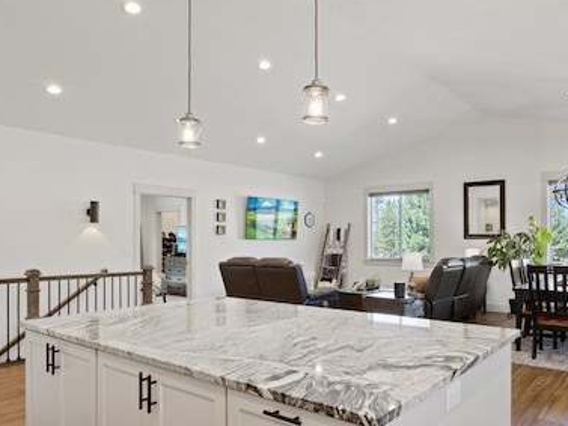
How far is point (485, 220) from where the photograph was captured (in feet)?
26.6

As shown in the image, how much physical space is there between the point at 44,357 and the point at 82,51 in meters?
3.56

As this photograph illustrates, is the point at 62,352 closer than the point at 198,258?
Yes

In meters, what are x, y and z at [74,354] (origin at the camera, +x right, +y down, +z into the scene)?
(-0.91, 0.64, 2.19)

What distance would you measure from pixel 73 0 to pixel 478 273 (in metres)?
6.01

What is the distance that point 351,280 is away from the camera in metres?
9.87

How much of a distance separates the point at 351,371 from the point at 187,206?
6873mm

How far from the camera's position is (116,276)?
6282mm

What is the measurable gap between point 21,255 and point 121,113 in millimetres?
2064

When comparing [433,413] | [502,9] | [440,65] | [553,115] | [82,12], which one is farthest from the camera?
[553,115]

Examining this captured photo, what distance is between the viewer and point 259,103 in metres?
6.54

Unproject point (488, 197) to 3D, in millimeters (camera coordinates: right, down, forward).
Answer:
(3762, -279, 8074)

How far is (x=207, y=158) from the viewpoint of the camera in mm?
8102

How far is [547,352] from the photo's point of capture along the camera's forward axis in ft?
15.7

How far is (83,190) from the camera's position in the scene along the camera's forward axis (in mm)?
6644

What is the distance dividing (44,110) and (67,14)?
1703 millimetres

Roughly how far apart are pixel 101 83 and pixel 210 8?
5.46 feet

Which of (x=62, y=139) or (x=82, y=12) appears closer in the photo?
(x=82, y=12)

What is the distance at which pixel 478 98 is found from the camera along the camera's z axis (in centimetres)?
685

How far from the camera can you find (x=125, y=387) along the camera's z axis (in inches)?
75.0

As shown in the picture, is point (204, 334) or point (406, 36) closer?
point (204, 334)

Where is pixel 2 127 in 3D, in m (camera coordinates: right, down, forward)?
(-3.19, -0.97, 6.01)

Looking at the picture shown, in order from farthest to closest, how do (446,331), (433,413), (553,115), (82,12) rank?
(553,115)
(82,12)
(446,331)
(433,413)
